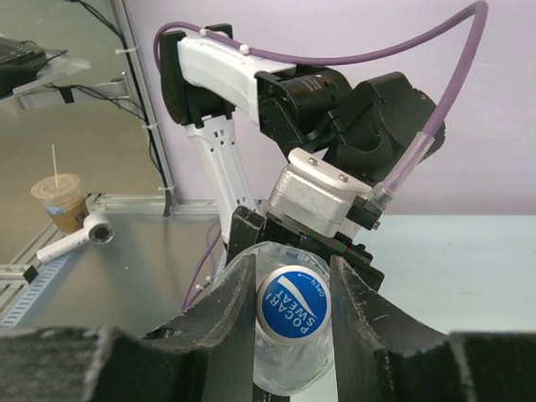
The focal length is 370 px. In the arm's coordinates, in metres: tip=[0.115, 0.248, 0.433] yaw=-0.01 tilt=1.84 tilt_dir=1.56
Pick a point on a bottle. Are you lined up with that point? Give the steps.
Bottle: pixel (293, 332)
Where the gripper would land if it went straight down: (295, 262)
Gap right in the image ≈ -0.002 m
Gap up in the image ≈ -0.021 m
Image right, in the arm's axes = (cos(yaw), sin(yaw)) = (cos(-0.01), sin(-0.01)) = (1.000, -0.010)
Image up, in the arm's axes = (-sin(yaw), cos(yaw)) = (0.010, 1.000)
Move = gap right × image right + gap up × image up = -0.002 × (1.000, -0.010) + (-0.021) × (0.010, 1.000) = (-0.002, -0.021) m
Goal = tip + move = (0.115, 0.248) + (-0.002, -0.021) = (0.113, 0.227) m
Length of the move = √((-0.002)² + (-0.021)²) = 0.021 m
Lined up (within 0.02 m)? 0.021 ≥ 0.02, so no
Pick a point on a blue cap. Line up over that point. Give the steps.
Blue cap: pixel (293, 294)
Where the gripper would land if it went straight down: (295, 262)
Gap right in the image ≈ -0.002 m
Gap up in the image ≈ -0.012 m
Image right, in the arm's axes = (cos(yaw), sin(yaw)) = (cos(-0.01), sin(-0.01)) = (1.000, -0.010)
Image up, in the arm's axes = (-sin(yaw), cos(yaw)) = (0.010, 1.000)
Move = gap right × image right + gap up × image up = -0.002 × (1.000, -0.010) + (-0.012) × (0.010, 1.000) = (-0.002, -0.012) m
Goal = tip + move = (0.115, 0.248) + (-0.002, -0.012) = (0.113, 0.236) m
Length of the move = √((-0.002)² + (-0.012)²) = 0.012 m
Lined up before moving (within 0.02 m)? 0.012 < 0.02, so yes
